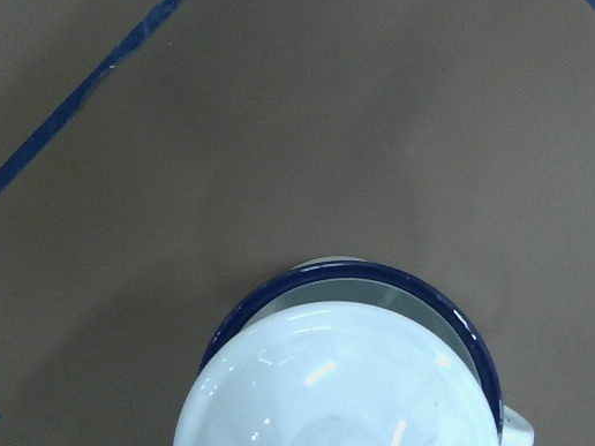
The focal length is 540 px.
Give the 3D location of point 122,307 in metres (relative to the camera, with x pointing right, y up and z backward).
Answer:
(-0.095, -0.046, -0.291)

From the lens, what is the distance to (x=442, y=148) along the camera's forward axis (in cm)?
28.2

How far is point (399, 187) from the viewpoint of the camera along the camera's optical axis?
283mm

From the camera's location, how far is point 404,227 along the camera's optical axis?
28.3 cm

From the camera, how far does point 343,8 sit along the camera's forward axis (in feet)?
0.93

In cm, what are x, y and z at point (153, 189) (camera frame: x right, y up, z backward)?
(-7.7, 1.8, -29.0)

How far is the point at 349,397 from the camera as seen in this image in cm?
15.8

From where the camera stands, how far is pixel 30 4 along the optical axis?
29.2 cm

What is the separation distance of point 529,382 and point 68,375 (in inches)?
9.72

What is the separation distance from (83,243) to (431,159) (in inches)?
7.58

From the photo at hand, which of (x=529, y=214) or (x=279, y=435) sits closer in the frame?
(x=279, y=435)

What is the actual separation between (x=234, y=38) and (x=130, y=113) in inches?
2.72

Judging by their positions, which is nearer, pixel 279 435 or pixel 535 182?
pixel 279 435

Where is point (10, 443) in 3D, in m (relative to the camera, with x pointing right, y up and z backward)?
(-0.156, -0.120, -0.294)

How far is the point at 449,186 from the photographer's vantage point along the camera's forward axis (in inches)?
11.09

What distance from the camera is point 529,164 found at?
0.28 metres

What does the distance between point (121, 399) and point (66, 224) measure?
0.327 ft

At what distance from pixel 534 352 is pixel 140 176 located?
0.23 meters

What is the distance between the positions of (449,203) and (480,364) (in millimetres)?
108

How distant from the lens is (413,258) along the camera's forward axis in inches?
11.15

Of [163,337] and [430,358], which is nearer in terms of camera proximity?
[430,358]
